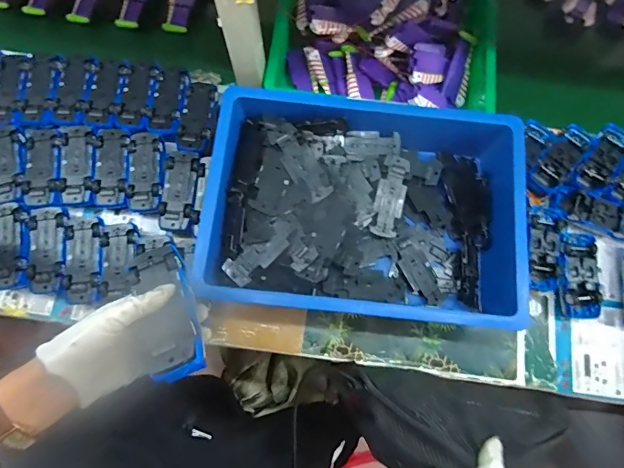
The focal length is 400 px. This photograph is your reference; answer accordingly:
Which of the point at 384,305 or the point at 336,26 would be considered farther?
the point at 336,26

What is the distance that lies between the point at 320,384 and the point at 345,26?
783 mm

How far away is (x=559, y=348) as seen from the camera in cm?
62.7

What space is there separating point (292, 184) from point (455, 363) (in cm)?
37.2

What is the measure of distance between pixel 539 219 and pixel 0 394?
706mm

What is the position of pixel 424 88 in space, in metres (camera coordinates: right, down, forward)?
(0.187, -0.242, 0.664)

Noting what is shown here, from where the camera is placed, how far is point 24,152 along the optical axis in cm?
66.3

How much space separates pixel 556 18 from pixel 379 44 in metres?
0.395

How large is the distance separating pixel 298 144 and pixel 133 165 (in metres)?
0.270

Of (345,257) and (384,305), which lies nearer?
(384,305)

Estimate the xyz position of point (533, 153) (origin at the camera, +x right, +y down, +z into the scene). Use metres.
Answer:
(0.361, -0.131, 0.646)

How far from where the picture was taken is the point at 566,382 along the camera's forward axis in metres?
0.614

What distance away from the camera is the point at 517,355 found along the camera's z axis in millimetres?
623

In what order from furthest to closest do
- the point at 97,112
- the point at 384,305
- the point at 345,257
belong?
the point at 97,112 > the point at 345,257 > the point at 384,305

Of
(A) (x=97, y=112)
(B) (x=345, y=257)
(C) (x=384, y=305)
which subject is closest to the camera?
(C) (x=384, y=305)

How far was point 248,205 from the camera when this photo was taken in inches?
23.05

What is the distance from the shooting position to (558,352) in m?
0.625

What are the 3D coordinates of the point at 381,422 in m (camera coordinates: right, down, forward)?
(0.076, 0.205, 0.442)

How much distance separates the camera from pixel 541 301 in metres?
0.646

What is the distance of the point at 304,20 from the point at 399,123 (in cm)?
26.3

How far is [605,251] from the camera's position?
2.177ft

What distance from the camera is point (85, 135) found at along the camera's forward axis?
662 millimetres
